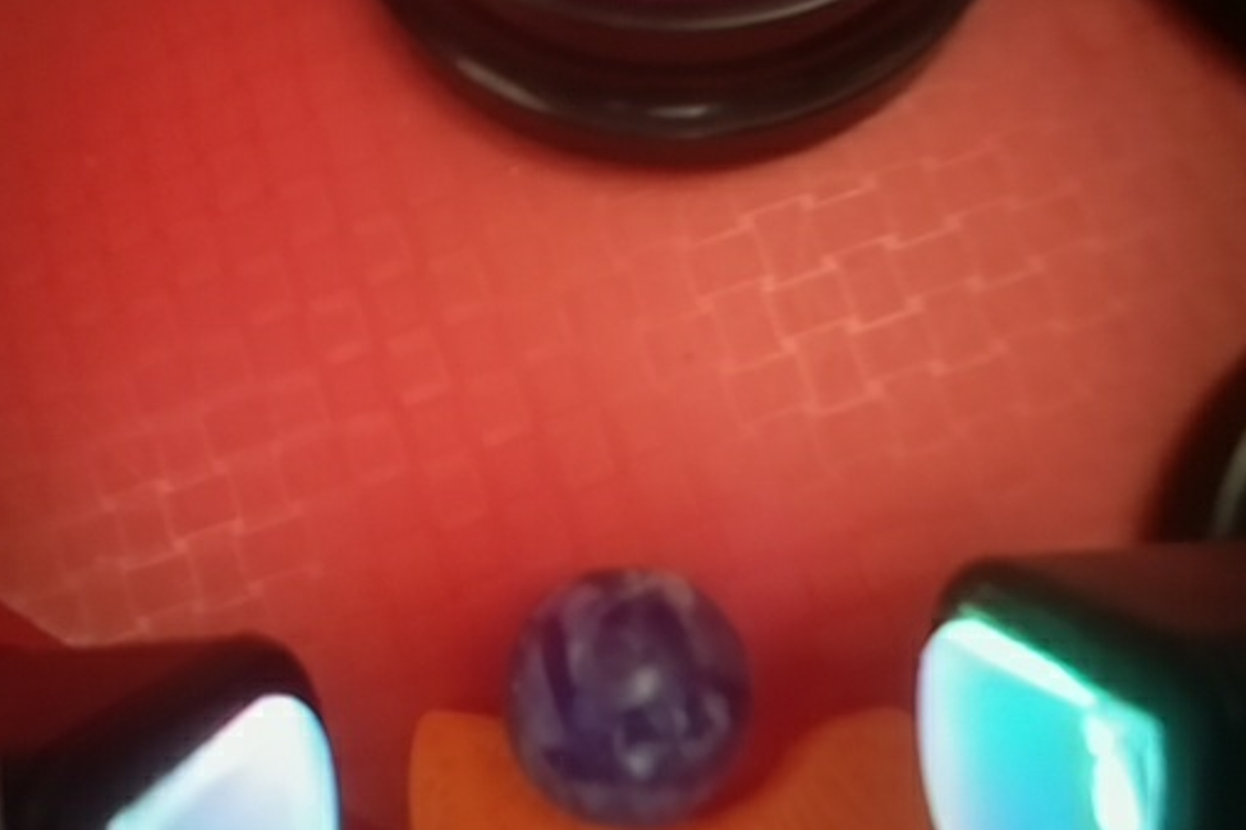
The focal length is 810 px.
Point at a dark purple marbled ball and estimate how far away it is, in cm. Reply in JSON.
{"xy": [627, 693], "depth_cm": 7.6}
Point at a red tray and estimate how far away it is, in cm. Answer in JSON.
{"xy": [382, 359], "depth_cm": 10.1}
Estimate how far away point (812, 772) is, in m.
0.088
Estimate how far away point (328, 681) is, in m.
0.097
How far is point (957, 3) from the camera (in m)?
0.093
